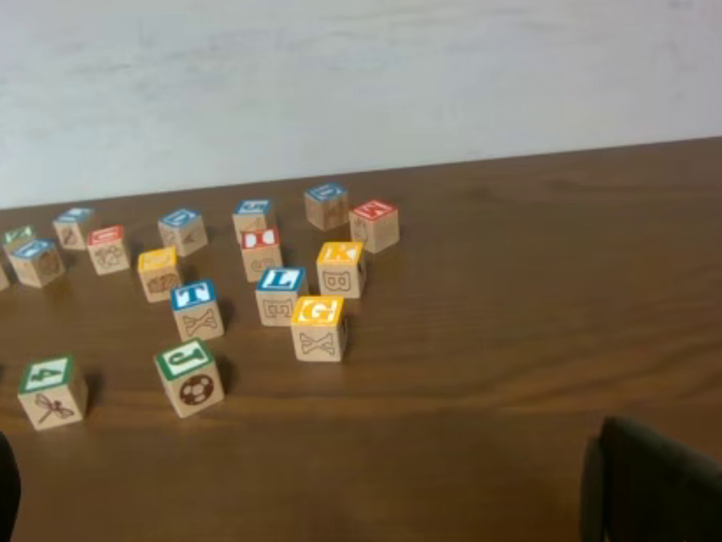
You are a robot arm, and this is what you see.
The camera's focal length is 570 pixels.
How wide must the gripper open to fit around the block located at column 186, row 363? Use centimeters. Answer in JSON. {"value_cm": 3.2}
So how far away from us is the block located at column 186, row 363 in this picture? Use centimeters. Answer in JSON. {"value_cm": 33.1}
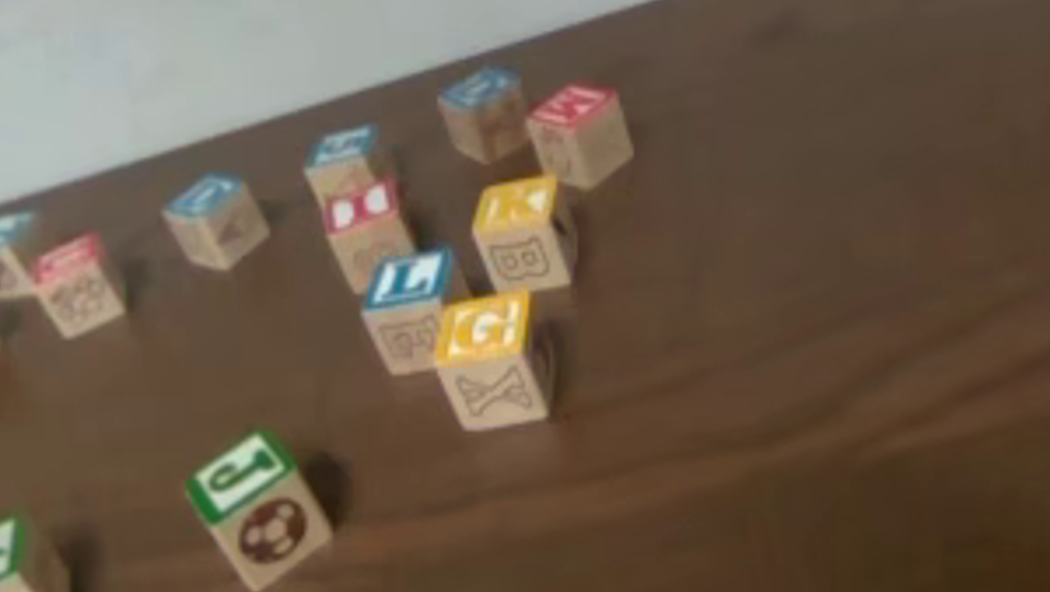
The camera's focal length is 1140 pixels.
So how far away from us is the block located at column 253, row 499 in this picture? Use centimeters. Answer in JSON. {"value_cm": 32.8}
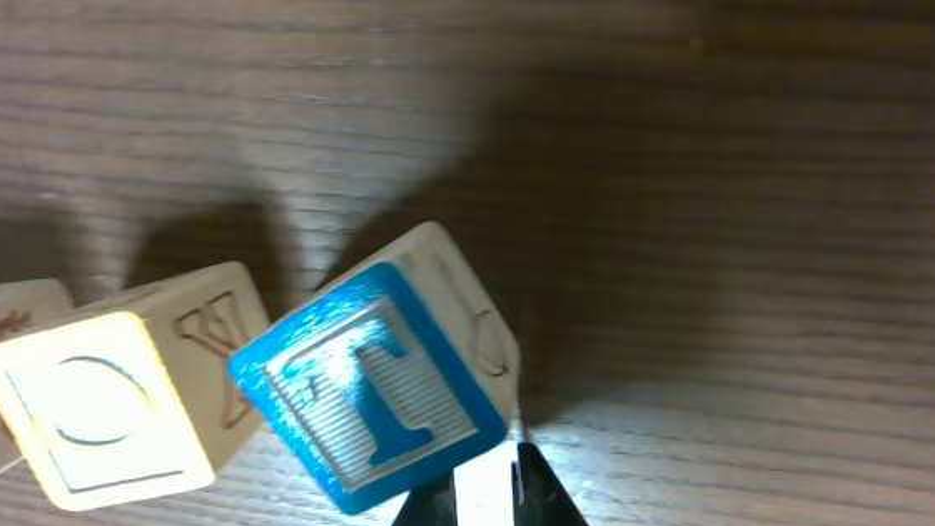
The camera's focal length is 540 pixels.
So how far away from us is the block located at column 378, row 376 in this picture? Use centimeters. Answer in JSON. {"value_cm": 7.2}
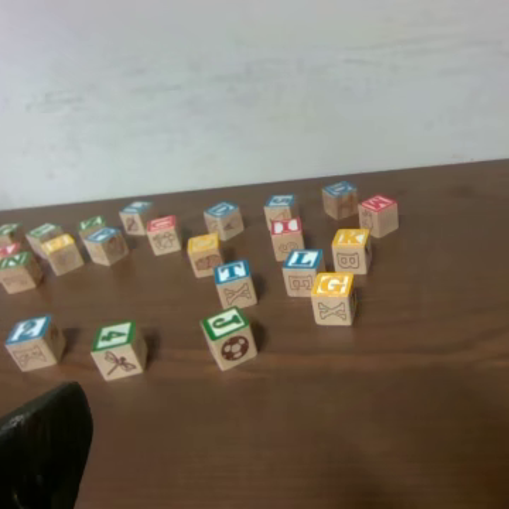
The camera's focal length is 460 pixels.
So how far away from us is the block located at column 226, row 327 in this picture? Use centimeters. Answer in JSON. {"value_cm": 33.1}
